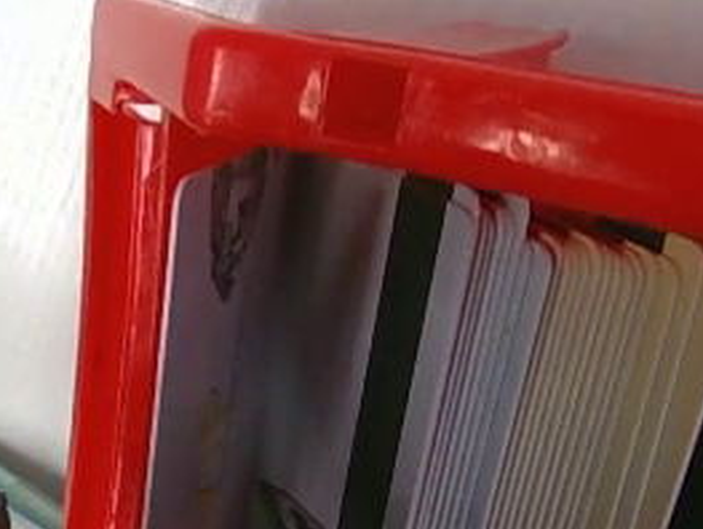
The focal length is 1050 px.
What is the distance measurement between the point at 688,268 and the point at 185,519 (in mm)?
72

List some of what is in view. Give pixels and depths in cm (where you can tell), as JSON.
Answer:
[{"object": "whitish card", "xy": [196, 415], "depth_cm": 13.8}, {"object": "red bin", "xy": [503, 124], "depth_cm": 8.9}, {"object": "credit cards", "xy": [559, 439]}]

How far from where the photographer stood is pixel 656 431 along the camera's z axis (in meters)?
0.130

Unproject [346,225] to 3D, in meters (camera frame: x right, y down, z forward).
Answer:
(-0.001, -0.006, 0.165)

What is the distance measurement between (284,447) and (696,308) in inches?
2.79

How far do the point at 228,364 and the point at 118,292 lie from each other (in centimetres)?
2.4

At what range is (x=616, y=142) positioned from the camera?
0.087 m

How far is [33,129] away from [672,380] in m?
0.123

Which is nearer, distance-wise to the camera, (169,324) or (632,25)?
(169,324)

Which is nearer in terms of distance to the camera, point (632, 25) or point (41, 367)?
point (632, 25)

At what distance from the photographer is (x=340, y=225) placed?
0.165m

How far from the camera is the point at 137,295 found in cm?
12.4

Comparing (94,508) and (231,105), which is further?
(94,508)

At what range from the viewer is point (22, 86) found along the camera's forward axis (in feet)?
0.634

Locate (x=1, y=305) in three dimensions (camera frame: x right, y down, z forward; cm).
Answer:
(-7.1, 0.8, 20.5)

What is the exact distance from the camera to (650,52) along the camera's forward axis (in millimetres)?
162

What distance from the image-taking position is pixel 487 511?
0.136m

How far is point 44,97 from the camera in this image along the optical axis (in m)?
0.192
